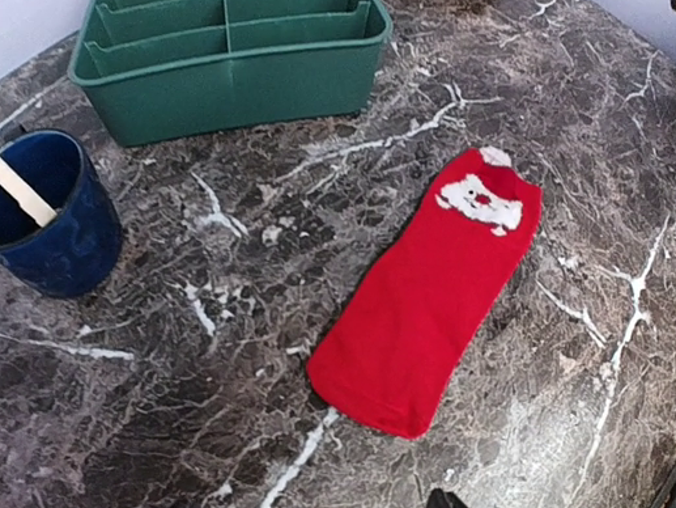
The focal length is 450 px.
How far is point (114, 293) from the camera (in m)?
0.289
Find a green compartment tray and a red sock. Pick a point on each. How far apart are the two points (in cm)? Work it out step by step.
Green compartment tray: at (190, 50), depth ≈ 31.3 cm
Red sock: at (382, 367), depth ≈ 26.2 cm
Offset in the image plane ≈ 26.8 cm
Depth offset = 31.3 − 26.2 = 5.1 cm
Total distance = √(offset in the image plane² + depth offset²) = √(26.8² + 5.1²) = 27.3 cm
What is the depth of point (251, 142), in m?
0.341
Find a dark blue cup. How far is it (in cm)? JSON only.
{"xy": [64, 258], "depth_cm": 24.1}
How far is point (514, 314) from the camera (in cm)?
28.3
